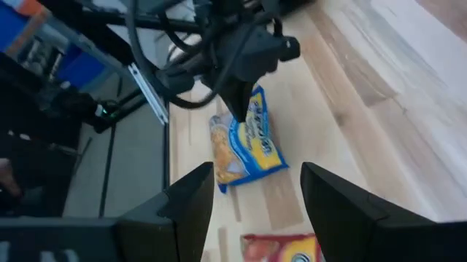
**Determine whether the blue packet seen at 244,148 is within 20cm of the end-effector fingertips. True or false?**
False.

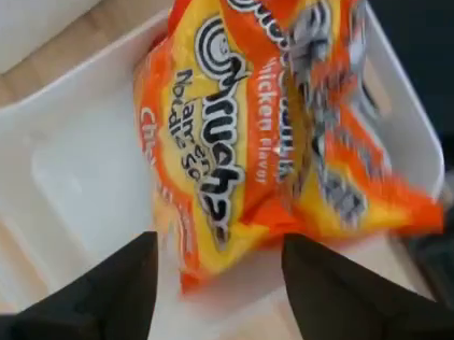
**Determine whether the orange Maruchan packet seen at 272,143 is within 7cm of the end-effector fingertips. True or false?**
True.

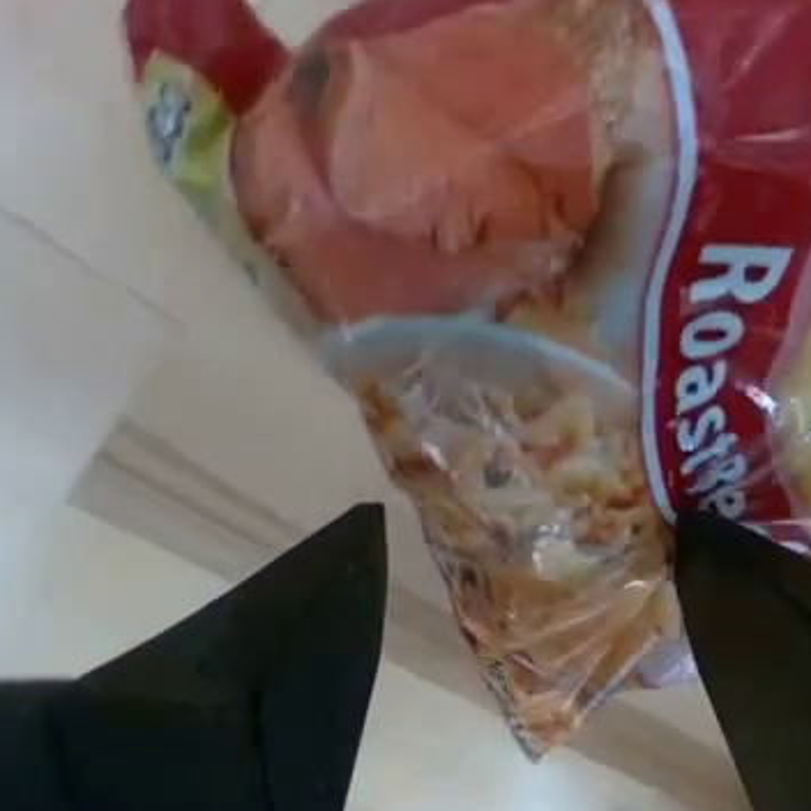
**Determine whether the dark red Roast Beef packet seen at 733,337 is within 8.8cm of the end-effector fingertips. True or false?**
True.

